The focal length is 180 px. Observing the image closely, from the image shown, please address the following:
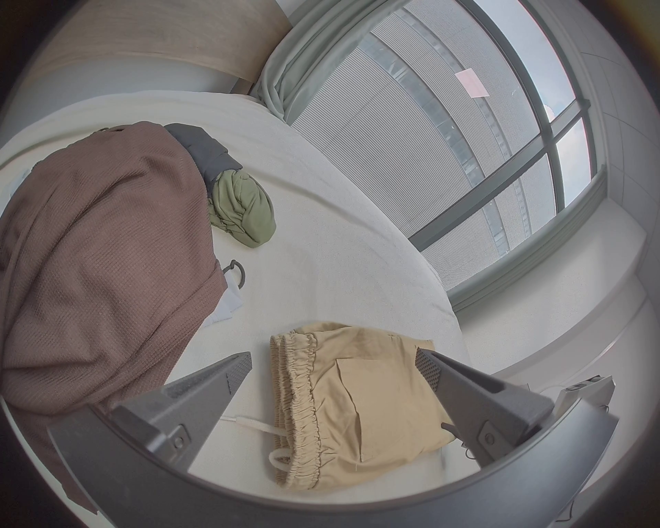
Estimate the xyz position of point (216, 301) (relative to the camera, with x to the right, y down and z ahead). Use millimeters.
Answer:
(-111, 36, 154)

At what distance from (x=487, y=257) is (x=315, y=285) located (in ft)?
6.373

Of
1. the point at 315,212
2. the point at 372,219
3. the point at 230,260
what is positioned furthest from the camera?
the point at 372,219

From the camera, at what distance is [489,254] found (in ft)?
4.537

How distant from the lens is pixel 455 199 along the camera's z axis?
3.964ft

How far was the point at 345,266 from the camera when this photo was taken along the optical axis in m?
0.388

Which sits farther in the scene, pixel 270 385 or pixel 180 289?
pixel 270 385

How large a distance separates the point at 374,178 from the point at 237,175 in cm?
112.6

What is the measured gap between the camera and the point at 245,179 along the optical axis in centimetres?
24.2

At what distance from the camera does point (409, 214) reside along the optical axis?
1.325 metres

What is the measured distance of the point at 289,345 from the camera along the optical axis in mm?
149

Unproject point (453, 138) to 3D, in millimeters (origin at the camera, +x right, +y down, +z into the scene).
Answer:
(813, -836, 875)

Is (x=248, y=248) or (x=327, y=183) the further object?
(x=327, y=183)

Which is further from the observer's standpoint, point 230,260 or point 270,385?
point 230,260

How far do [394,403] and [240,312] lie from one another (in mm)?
257

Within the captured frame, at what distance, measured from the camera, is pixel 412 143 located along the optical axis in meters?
0.969

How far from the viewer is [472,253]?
1396mm

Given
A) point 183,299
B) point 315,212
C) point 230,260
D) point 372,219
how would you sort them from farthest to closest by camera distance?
point 372,219
point 315,212
point 230,260
point 183,299

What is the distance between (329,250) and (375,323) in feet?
0.594

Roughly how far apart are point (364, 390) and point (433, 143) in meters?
1.390

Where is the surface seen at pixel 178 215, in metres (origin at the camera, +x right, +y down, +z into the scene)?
(-0.154, -0.050, 0.143)

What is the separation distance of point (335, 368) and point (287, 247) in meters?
0.199

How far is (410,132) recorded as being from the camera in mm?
922
